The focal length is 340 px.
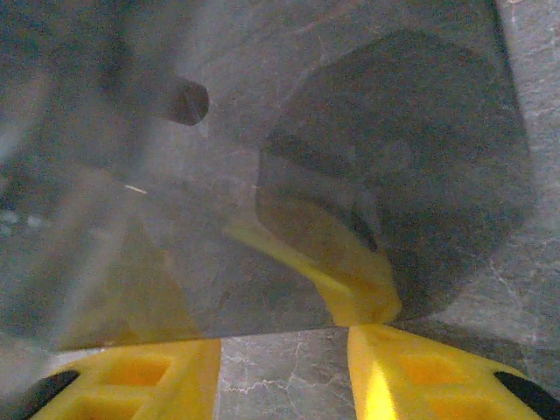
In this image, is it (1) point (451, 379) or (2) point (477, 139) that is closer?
(1) point (451, 379)

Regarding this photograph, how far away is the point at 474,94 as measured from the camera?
0.09 metres

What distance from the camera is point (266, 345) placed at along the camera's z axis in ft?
0.40

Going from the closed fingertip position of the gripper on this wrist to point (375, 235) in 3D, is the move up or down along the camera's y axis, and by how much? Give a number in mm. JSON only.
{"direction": "up", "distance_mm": 27}

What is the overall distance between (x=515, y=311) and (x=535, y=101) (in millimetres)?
51

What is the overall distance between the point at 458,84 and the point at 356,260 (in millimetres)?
58

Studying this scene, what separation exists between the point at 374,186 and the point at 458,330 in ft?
0.15

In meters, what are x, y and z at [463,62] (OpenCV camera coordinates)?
(0.051, -0.041, 0.095)

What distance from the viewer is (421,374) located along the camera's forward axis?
0.235 feet

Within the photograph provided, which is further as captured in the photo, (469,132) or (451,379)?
(469,132)

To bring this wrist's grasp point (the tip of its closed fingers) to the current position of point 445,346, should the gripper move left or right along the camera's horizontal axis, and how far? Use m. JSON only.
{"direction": "right", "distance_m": 0.035}

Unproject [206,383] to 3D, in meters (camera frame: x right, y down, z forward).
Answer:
(-0.018, 0.041, 0.078)

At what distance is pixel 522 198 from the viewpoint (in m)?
0.08

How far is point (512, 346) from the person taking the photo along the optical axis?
0.08 meters

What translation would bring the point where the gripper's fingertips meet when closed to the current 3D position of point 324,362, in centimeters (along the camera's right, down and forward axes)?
(1.2, 1.4, 1.3)

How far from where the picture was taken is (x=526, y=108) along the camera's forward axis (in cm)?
8.4

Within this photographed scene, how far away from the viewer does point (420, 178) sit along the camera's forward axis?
9.7 centimetres

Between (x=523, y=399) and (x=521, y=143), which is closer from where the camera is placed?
(x=523, y=399)

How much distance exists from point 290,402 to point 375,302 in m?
0.05

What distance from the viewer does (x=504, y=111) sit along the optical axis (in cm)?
8.7

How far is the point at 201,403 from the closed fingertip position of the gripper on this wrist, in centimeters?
2.7

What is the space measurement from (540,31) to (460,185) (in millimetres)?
42

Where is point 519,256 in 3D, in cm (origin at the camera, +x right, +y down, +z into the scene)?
(5.6, 1.2, 8.0)

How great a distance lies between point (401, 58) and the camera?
107 millimetres
